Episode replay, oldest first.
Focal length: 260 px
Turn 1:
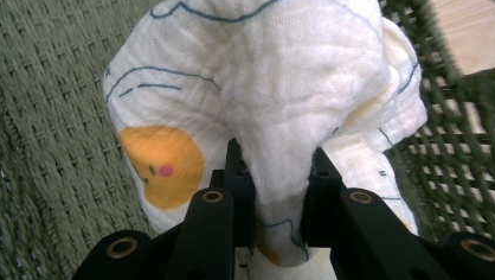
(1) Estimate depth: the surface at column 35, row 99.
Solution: Approx. 177 millimeters
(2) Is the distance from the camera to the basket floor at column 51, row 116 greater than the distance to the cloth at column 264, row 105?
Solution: Yes
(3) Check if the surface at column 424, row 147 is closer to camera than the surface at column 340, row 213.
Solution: No
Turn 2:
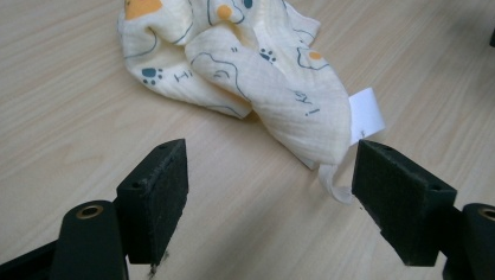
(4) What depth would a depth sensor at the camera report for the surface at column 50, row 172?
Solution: Approx. 155 millimeters
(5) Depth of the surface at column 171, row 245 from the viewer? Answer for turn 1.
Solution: Approx. 67 millimeters
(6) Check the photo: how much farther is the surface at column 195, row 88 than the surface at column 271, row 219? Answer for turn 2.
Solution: Approx. 25 millimeters
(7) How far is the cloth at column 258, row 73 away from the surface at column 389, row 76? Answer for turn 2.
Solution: Approx. 129 millimeters
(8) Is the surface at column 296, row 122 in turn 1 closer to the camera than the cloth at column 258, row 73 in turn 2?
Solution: Yes
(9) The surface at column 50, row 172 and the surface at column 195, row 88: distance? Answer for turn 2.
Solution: Approx. 102 millimeters
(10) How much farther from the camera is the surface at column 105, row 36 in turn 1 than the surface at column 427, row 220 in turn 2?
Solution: 116 millimeters
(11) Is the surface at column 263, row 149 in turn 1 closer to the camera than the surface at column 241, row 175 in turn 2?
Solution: Yes
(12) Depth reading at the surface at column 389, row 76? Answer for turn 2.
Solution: Approx. 218 millimeters
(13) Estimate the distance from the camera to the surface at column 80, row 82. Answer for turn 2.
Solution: Approx. 189 millimeters
